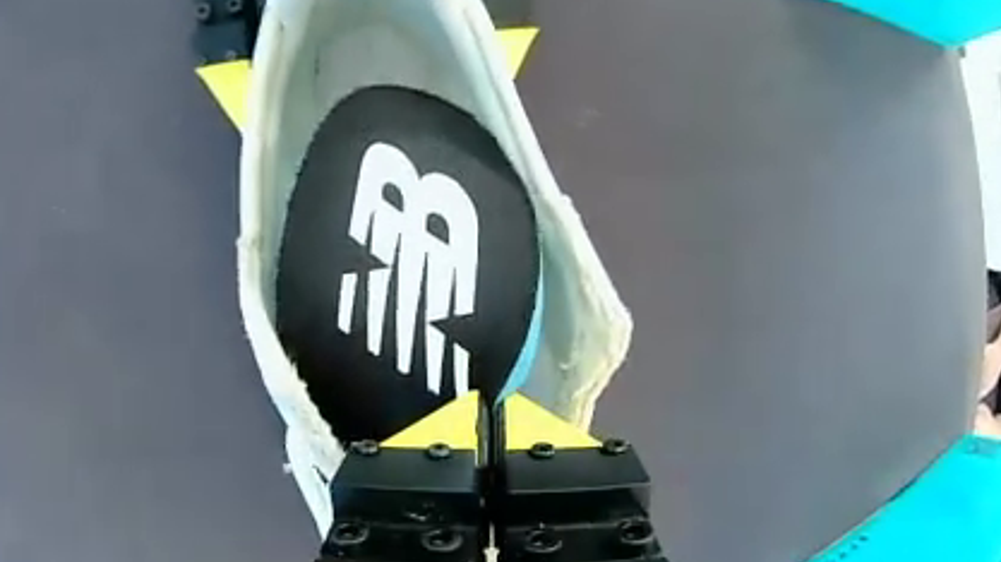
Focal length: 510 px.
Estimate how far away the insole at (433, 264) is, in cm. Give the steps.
True size ≈ 6.5 cm
Endpoints: (279, 264), (538, 264)
Size in pixels = 538 - 279 = 259 px
Depth = focal length · true size / size in pixels = 510 · 6.5 / 259 = 12.8 cm
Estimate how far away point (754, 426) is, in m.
0.242
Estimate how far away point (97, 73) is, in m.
0.176
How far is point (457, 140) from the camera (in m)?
0.125
